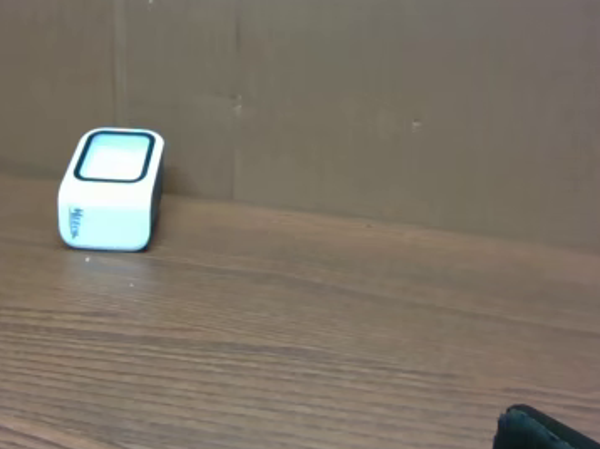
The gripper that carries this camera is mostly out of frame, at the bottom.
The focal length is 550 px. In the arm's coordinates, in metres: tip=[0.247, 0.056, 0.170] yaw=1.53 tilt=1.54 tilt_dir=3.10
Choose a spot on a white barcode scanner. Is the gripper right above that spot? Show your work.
White barcode scanner: pixel (111, 188)
Going straight down, the gripper lands: below the picture
Offset right in the picture ≈ -0.116 m
Offset up in the picture ≈ 0.414 m
Picture right, in the arm's axes = (cos(yaw), sin(yaw)) = (cos(1.53), sin(1.53)) = (0.041, 0.999)
Picture up, in the arm's axes = (-sin(yaw), cos(yaw)) = (-0.999, 0.041)
Move = offset right · picture right + offset up · picture up = -0.116 · (0.041, 0.999) + 0.414 · (-0.999, 0.041) = (-0.418, -0.099) m
New position = tip + move = (0.247, 0.056) + (-0.418, -0.099) = (-0.171, -0.043) m
Distance to move = √((-0.418)² + (-0.099)²) = 0.430 m
Lined up (within 0.02 m)? 0.430 ≥ 0.02, so no
